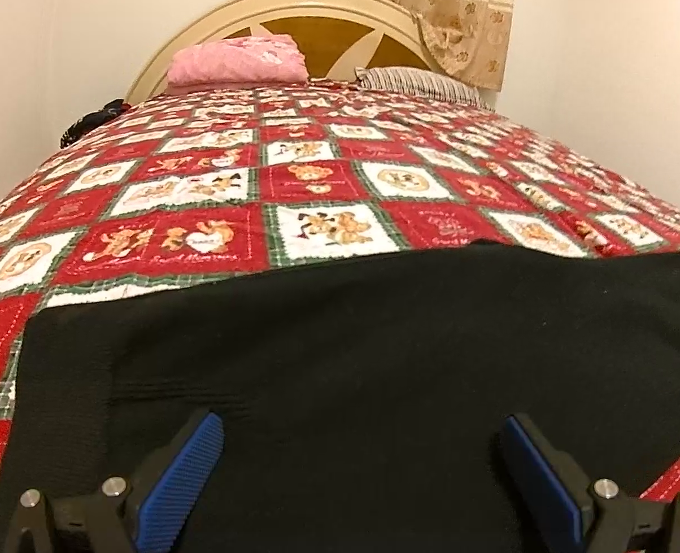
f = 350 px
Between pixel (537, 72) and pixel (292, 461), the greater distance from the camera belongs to pixel (537, 72).
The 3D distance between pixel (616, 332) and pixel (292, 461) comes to 187 mm.
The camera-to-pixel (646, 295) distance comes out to 179 mm.
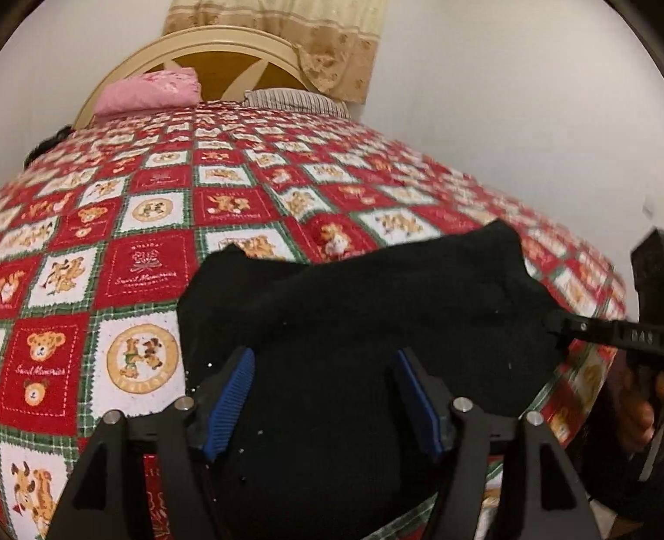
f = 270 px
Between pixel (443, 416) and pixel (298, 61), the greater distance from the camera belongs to pixel (298, 61).
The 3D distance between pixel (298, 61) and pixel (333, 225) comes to 1723 mm.
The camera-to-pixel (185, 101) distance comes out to 955 mm.
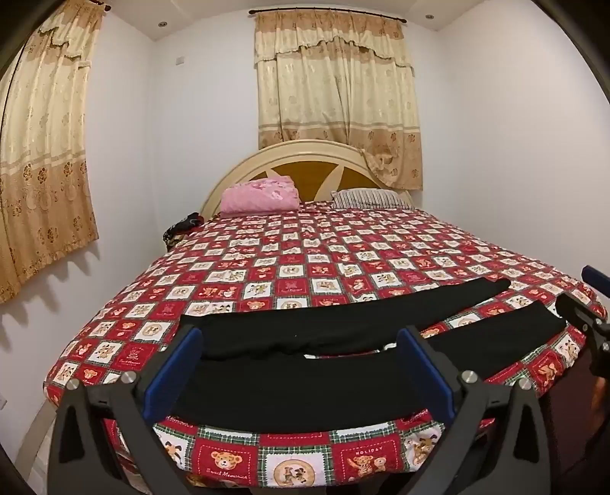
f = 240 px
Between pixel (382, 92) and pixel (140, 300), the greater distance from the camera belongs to pixel (382, 92).
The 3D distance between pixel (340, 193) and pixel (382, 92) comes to 1090 mm.
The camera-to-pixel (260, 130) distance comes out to 1773 mm.
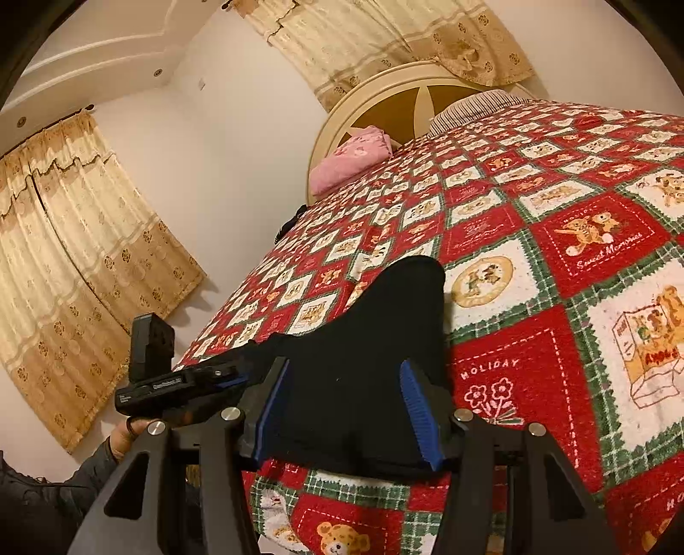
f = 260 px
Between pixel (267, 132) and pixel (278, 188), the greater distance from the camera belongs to pixel (278, 188).
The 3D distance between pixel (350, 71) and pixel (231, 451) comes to 2045 mm.
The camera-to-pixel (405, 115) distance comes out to 1433 mm.
